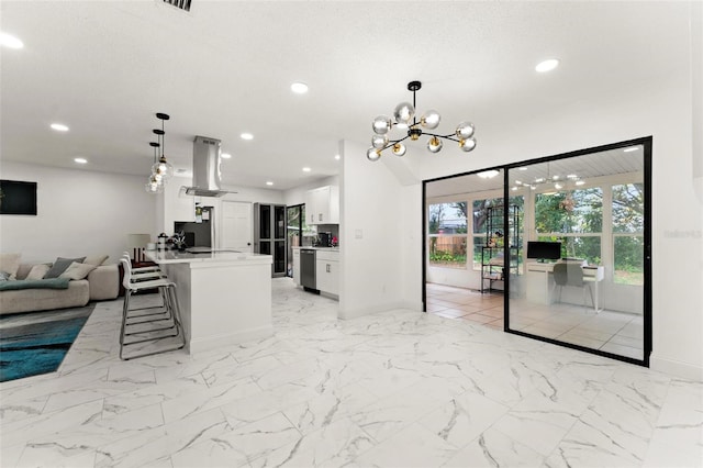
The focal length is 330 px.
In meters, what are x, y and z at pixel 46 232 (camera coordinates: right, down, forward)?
(-5.64, -0.03, 6.10)

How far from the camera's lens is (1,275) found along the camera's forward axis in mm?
4926

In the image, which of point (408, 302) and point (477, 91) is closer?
point (477, 91)

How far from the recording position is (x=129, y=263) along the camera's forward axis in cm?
338

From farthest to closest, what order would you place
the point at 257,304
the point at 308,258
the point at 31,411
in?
the point at 308,258 > the point at 257,304 > the point at 31,411

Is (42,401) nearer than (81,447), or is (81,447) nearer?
(81,447)

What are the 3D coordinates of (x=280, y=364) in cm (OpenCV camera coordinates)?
(-64, 118, 300)

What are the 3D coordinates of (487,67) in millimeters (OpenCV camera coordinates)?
(1065, -1306, 2590)

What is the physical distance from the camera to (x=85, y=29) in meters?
2.15

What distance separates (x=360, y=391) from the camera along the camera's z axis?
2.50 metres

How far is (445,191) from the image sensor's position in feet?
25.8

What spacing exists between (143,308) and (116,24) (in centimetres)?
397

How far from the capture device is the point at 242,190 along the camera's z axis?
8.30 meters

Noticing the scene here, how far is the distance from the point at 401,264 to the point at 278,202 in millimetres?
4821

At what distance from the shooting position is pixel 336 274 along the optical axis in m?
5.86

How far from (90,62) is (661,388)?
198 inches

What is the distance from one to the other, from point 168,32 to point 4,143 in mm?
4341

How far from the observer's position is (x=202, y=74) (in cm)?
271

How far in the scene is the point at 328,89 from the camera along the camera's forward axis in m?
2.99

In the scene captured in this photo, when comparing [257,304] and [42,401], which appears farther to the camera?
[257,304]

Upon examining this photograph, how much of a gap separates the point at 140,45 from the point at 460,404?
338cm

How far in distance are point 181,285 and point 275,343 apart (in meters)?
1.33

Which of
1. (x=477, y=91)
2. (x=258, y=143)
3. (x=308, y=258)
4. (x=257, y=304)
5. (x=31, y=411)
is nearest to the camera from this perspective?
(x=31, y=411)
